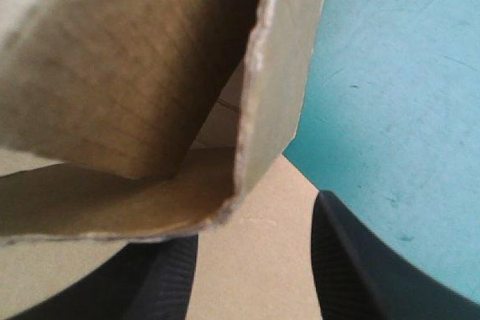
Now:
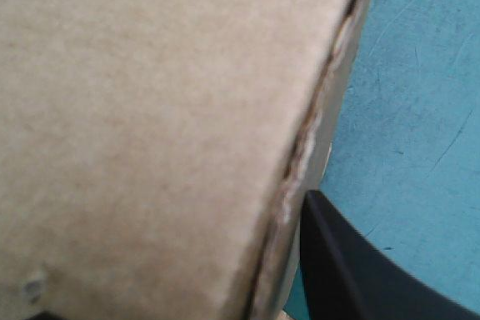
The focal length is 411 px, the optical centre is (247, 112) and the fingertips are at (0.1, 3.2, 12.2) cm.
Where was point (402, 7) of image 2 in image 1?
out of view
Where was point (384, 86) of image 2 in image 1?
out of view
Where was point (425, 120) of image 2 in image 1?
out of view
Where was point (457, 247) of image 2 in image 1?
[420, 92]
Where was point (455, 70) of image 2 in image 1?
out of view
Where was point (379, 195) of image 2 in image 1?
[357, 35]
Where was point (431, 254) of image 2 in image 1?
[394, 96]
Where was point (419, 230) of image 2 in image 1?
[388, 73]
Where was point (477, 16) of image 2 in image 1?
out of view
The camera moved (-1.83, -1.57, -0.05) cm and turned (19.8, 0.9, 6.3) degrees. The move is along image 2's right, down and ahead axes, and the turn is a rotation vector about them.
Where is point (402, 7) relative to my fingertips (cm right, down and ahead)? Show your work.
Same point in image 1: out of view, so can't triangulate
Estimated depth ≈ 27.5 cm
Right of the camera = (x - centre x) * depth / focal length = (402 - 247) * 27.5 / 411 = 10.4 cm
Down from the camera = (y - centre y) * depth / focal length = (7 - 112) * 27.5 / 411 = -7.0 cm
Offset = (right, down, depth) - fingertips = (10.4, -7.0, 27.5) - (0.1, 3.2, 12.2) = (10.3, -10.2, 15.3) cm
Between the fingers? no
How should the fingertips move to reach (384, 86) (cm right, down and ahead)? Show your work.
Same point in image 1: out of view, so can't triangulate
Estimated depth ≈ 26.0 cm
Right of the camera = (x - centre x) * depth / focal length = (384 - 247) * 26.0 / 411 = 8.7 cm
Down from the camera = (y - centre y) * depth / focal length = (86 - 112) * 26.0 / 411 = -1.6 cm
Offset = (right, down, depth) - fingertips = (8.7, -1.6, 26.0) - (0.1, 3.2, 12.2) = (8.6, -4.8, 13.8) cm
Between the fingers? no
